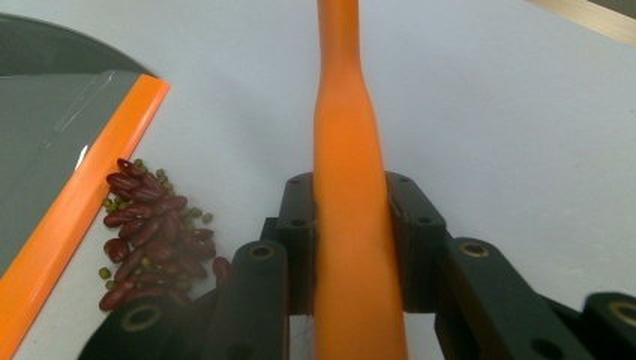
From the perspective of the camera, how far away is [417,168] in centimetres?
18.6

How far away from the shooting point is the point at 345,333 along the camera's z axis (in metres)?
0.070

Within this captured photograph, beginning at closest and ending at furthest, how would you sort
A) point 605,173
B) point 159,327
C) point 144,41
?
point 159,327 < point 605,173 < point 144,41

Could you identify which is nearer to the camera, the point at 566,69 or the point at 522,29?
the point at 566,69

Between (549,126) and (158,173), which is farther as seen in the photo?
(549,126)

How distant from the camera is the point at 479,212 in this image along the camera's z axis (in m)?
0.174

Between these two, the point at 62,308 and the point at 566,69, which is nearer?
the point at 62,308

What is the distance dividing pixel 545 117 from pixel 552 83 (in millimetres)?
39

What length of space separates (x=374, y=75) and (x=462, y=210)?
0.108m

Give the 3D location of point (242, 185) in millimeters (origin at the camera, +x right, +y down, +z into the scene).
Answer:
(-39, 3, 170)

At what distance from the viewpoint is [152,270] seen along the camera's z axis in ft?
0.457

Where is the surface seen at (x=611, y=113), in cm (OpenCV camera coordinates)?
(20.3, -4.6, 22.4)

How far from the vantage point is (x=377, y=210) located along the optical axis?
0.088m

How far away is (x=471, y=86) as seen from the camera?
0.226m

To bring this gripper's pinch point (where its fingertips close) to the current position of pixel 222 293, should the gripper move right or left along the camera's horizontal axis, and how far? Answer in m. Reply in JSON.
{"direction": "left", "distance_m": 0.026}

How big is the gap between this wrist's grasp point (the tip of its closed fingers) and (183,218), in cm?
8.6

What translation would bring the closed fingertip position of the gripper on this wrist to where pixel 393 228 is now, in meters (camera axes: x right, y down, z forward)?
(0.011, 0.007, -0.026)

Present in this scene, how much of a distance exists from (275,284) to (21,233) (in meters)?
0.154

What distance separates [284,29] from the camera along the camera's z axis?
0.795 feet

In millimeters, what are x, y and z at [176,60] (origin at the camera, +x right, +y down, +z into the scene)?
(-94, -79, 215)

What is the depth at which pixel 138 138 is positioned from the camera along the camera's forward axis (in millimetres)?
181

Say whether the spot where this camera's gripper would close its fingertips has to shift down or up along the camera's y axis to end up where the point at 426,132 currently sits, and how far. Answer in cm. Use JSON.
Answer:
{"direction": "up", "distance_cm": 3.5}

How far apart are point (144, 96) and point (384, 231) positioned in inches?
6.87

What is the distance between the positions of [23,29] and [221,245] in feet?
0.692

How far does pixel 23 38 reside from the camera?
0.214 meters

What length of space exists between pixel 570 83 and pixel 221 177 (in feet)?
0.836

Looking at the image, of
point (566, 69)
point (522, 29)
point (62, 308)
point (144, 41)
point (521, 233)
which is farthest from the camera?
point (522, 29)
